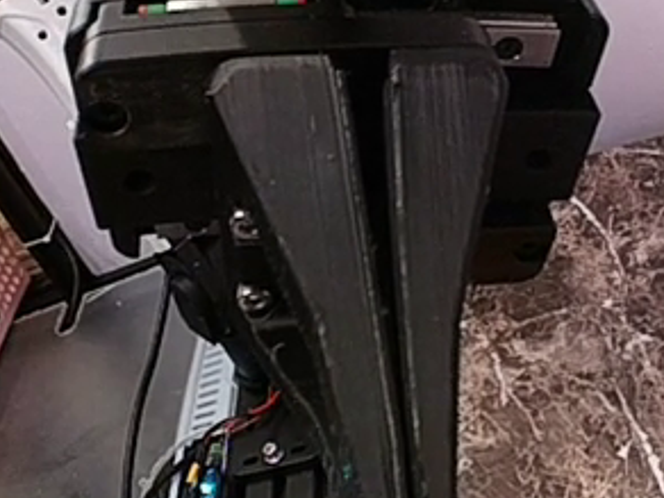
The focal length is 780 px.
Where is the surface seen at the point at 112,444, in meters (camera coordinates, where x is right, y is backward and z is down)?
(-0.175, -0.583, 0.148)

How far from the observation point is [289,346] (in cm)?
14.3

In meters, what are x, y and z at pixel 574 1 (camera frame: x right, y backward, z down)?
(0.045, -0.140, -0.049)

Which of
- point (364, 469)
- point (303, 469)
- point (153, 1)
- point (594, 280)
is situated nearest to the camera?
point (364, 469)

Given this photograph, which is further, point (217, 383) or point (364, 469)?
point (217, 383)

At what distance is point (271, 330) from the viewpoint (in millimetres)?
147

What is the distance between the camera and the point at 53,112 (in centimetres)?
68.6

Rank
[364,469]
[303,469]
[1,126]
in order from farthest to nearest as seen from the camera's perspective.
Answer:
1. [1,126]
2. [303,469]
3. [364,469]

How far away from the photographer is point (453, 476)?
4.01 inches

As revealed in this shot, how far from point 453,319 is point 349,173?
1.01 inches

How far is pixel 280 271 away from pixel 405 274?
18mm

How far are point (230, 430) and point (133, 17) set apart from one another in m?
0.441

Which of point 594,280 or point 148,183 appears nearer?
point 148,183

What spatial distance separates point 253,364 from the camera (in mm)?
543

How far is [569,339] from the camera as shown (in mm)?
491

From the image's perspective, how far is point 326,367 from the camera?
105 millimetres

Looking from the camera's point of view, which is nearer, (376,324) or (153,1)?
(376,324)

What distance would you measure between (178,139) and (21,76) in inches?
23.92

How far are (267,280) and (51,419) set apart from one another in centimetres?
55.8

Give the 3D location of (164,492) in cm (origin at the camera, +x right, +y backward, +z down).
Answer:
(-12.0, -52.1, 16.7)

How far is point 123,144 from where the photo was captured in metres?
0.131

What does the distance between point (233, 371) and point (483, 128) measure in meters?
0.484

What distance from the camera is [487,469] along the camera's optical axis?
437 millimetres
